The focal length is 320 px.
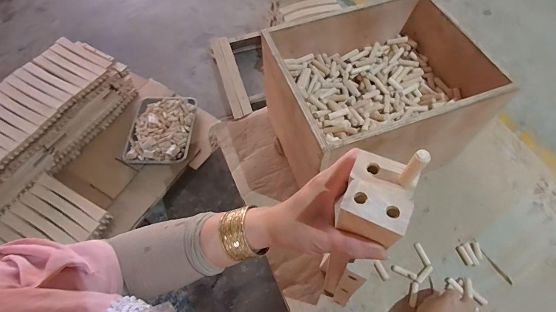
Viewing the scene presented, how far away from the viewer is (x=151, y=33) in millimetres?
2159

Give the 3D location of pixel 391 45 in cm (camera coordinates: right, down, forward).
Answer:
(23.5, -23.0, 65.5)

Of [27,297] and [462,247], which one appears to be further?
[462,247]

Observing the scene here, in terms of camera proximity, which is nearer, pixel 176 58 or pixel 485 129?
pixel 485 129

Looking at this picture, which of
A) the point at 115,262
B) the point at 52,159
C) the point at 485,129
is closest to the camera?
the point at 115,262

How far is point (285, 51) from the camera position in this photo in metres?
0.589

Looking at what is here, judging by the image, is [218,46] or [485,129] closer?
[485,129]

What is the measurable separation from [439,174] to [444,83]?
0.181 metres

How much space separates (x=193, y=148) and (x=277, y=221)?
133.2 cm

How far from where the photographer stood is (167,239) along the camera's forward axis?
1.148ft

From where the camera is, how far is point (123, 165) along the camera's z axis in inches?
62.52

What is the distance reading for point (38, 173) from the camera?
4.877ft

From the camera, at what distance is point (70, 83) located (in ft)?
5.325

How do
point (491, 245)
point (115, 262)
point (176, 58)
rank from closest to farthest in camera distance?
point (115, 262) < point (491, 245) < point (176, 58)

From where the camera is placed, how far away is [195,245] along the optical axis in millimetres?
334

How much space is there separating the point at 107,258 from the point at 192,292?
116.3 centimetres

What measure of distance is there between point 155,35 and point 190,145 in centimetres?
103.0

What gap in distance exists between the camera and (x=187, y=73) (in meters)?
2.025

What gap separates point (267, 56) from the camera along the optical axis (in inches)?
22.93

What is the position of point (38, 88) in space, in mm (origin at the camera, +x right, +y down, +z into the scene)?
(-1239, -351, 1635)

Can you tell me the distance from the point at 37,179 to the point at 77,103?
1.324ft

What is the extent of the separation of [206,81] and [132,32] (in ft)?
2.437

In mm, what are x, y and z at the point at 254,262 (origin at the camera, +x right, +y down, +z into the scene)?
(-106, 477, 1419)
